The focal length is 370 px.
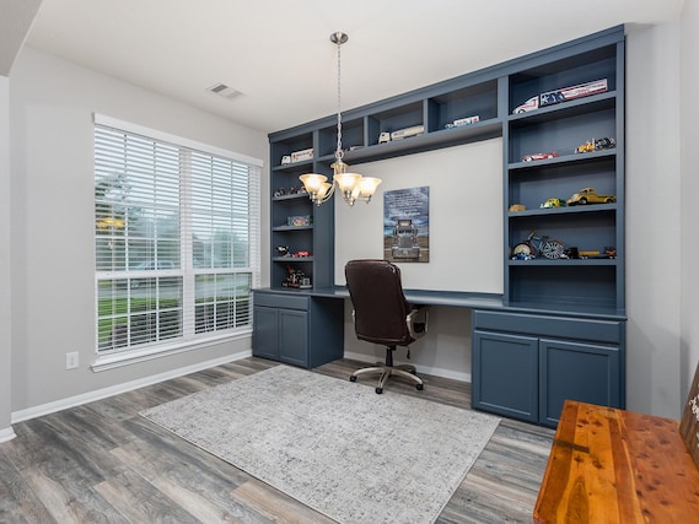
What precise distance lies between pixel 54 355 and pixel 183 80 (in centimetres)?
247

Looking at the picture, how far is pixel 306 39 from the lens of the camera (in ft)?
8.48

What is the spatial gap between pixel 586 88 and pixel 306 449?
3143 mm

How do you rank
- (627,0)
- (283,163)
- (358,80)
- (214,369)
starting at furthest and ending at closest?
(283,163), (214,369), (358,80), (627,0)

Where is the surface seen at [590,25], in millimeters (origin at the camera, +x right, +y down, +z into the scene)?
(1598, -1576, 2489)

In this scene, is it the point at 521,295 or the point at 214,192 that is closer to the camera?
the point at 521,295

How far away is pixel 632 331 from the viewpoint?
2.63 m

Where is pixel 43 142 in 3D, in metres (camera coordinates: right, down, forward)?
(-2.29, -0.89, 2.70)

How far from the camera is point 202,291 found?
151 inches

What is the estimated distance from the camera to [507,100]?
2980 millimetres

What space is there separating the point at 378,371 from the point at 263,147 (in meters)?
2.99

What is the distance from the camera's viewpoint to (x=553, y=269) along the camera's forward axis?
9.91 ft

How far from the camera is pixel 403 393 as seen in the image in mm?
3147

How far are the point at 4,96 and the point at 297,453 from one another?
9.57 ft

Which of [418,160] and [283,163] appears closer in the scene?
[418,160]

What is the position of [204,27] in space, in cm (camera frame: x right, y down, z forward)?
(-97, -156, 243)

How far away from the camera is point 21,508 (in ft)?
5.48

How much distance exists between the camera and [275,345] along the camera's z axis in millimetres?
4100

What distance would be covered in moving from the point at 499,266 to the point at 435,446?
1.68 m

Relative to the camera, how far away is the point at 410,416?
269 centimetres

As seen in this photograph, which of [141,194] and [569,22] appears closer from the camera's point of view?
[569,22]

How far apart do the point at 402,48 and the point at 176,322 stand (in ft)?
10.3

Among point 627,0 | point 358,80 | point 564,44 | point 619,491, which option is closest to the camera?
point 619,491
